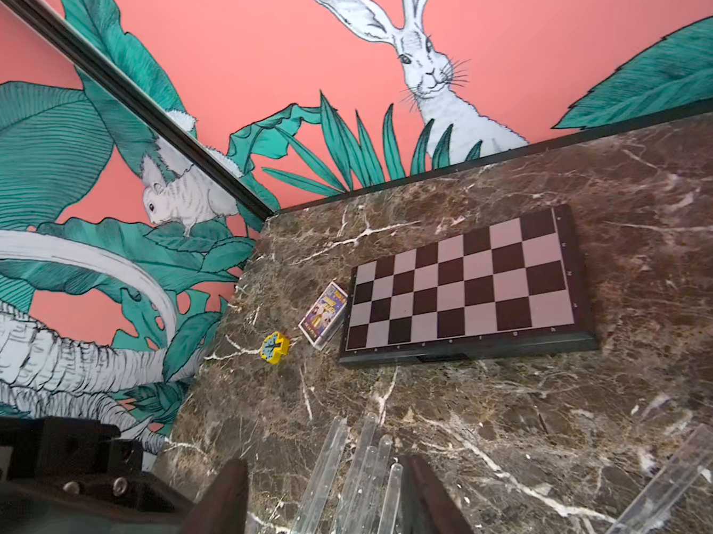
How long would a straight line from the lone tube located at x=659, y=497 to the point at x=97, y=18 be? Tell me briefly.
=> Around 91.0 centimetres, point to point.
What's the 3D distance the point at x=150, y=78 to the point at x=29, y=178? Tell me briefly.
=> roughly 27.6 centimetres
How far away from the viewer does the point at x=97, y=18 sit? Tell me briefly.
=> It's 57.0 centimetres away.
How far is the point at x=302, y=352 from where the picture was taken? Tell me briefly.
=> About 56.7 centimetres.
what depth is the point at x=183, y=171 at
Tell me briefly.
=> 77.3 centimetres, roughly.
